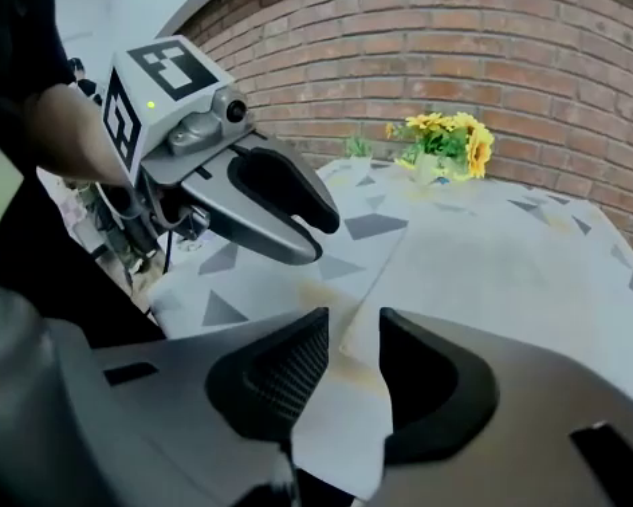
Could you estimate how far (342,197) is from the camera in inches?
16.07

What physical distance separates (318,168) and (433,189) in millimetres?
427

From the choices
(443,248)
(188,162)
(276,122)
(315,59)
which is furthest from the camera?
(276,122)

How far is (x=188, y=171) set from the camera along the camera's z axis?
0.114m

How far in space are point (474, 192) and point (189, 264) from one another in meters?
0.571

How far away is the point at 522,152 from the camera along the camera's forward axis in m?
0.288

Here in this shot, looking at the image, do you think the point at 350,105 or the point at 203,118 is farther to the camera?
the point at 350,105

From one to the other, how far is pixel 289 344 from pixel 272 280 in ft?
0.627

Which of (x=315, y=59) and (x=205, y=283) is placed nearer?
(x=205, y=283)

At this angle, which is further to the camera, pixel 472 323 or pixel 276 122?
pixel 276 122

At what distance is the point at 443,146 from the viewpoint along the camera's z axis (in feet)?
1.008

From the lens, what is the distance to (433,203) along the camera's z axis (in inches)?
13.56

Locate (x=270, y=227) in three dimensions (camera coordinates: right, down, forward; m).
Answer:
(-0.029, -0.016, 0.126)

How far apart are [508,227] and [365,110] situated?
46.2 cm

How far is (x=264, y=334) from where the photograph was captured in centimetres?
8.2

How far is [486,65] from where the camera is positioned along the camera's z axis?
0.220 m

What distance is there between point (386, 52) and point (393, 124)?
0.188 meters

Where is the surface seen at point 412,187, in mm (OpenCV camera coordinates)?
(214, -147, 404)

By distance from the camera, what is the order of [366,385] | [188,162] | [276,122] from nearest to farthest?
[188,162], [366,385], [276,122]

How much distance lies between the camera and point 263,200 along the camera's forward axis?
0.132 meters

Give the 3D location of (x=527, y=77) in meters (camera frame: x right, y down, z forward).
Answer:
(0.439, -0.363, 0.178)

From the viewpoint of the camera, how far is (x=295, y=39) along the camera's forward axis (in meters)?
0.412

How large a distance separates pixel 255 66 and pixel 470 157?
76.3 cm
